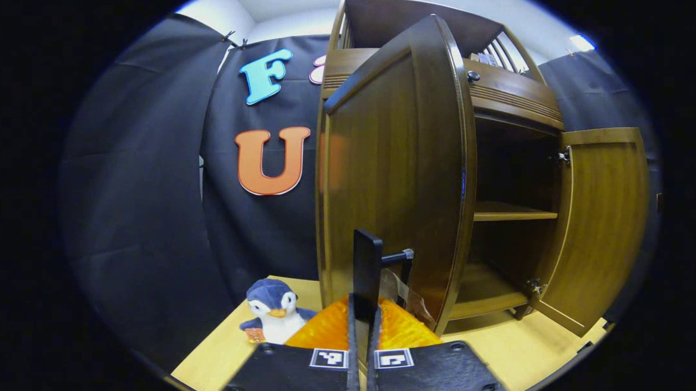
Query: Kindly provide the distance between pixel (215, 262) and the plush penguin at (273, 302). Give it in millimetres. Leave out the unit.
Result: 537
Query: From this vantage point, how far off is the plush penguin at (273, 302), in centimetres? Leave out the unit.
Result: 31.2
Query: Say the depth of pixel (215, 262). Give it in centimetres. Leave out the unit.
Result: 66.1
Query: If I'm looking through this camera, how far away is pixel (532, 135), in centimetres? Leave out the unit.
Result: 30.9
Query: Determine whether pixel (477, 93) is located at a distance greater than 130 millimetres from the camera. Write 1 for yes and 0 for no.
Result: 1
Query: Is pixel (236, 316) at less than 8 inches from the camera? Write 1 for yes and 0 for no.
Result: 0
